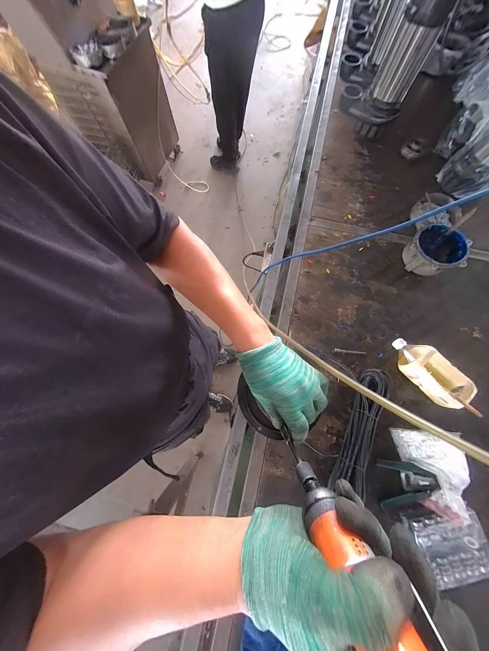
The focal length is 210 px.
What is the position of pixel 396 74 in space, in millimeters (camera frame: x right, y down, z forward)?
(505, -833, 688)

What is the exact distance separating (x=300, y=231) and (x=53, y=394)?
782mm

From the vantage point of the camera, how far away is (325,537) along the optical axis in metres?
0.164

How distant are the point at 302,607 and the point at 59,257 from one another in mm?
293

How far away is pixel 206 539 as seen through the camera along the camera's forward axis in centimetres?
19.6

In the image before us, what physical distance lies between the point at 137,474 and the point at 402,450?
121.3 cm

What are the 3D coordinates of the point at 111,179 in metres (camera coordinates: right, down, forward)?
(-0.149, -0.164, 0.232)

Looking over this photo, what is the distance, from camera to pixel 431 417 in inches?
23.24

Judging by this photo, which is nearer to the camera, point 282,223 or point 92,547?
point 92,547

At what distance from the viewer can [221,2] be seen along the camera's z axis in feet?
3.423

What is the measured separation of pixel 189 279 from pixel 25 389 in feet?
0.720

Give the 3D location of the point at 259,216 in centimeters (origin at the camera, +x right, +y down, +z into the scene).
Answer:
(12.6, -92.8, 176.0)

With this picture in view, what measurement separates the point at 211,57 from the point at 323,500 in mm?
2259

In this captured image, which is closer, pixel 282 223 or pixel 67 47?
pixel 282 223

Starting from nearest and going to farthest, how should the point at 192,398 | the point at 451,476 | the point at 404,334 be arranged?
the point at 192,398
the point at 451,476
the point at 404,334

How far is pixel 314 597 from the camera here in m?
0.124

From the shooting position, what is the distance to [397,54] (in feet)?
2.153

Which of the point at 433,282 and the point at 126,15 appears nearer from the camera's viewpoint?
the point at 433,282

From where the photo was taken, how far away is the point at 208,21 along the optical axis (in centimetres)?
119.2

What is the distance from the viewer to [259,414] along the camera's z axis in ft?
1.121

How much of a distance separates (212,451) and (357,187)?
4.954 feet

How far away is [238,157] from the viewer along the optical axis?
1811 millimetres

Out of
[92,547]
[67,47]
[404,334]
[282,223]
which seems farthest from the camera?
[67,47]
